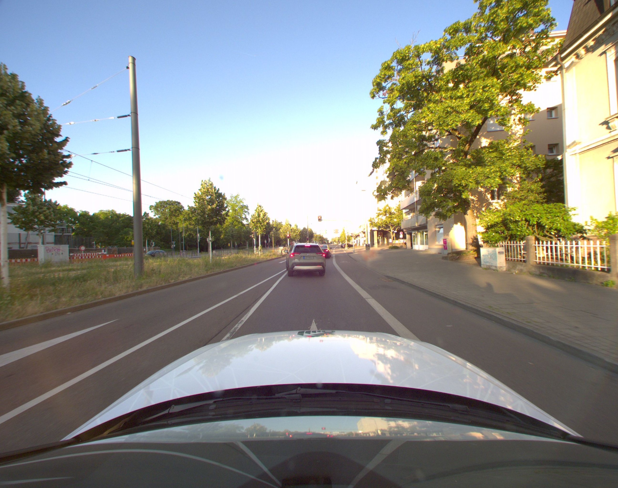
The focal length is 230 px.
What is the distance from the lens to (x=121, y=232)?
59.2m

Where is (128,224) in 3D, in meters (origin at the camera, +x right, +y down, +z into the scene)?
(-55.05, -5.26, 68.89)

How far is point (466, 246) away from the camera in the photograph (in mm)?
18007

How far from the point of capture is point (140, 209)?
10274 mm

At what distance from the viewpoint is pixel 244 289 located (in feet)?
27.1

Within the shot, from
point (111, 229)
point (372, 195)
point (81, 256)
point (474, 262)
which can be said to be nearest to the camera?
point (474, 262)

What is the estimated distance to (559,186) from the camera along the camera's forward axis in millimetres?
12411

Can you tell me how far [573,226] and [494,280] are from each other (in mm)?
4001

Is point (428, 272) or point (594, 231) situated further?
point (428, 272)

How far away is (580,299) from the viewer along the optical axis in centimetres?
512

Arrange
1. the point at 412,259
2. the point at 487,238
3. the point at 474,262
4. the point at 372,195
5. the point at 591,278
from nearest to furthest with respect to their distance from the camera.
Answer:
the point at 591,278, the point at 487,238, the point at 474,262, the point at 412,259, the point at 372,195

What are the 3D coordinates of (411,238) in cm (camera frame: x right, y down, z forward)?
(1553, -61, 3674)

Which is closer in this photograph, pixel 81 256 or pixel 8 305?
pixel 8 305

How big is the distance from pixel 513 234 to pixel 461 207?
6.29 metres

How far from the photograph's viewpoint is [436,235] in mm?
22007

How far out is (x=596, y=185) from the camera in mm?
9534

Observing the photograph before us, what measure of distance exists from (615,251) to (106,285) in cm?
1557

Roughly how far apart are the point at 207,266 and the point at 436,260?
49.0ft

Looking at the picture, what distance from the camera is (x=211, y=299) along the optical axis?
671 cm

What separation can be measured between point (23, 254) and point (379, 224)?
55.1 metres

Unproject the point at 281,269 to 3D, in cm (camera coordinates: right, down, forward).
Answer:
(-202, 169, 1453)

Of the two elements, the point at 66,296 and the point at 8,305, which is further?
the point at 66,296

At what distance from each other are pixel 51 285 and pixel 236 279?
18.8ft
